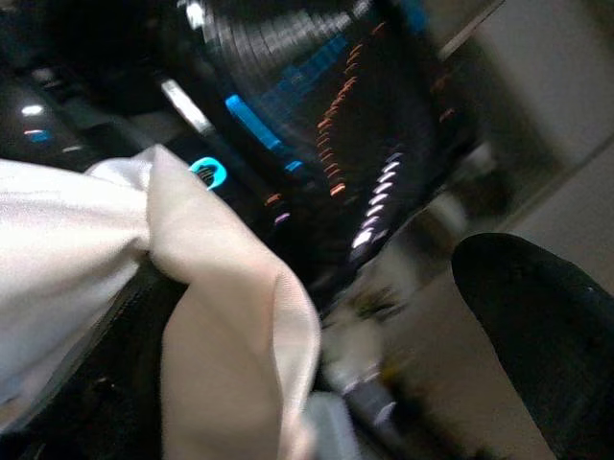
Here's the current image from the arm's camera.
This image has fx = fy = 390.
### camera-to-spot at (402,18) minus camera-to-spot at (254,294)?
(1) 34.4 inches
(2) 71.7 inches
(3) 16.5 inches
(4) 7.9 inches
3

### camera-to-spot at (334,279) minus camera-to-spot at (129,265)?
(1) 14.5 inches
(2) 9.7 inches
1

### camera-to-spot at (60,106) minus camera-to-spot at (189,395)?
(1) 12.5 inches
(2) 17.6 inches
1

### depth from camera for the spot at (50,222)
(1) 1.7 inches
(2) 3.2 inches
2

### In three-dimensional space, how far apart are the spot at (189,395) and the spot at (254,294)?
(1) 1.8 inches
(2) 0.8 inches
2

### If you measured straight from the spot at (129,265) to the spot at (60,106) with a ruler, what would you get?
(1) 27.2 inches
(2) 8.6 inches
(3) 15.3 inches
3

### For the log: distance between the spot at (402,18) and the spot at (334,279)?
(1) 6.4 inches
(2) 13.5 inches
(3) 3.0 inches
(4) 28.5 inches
2

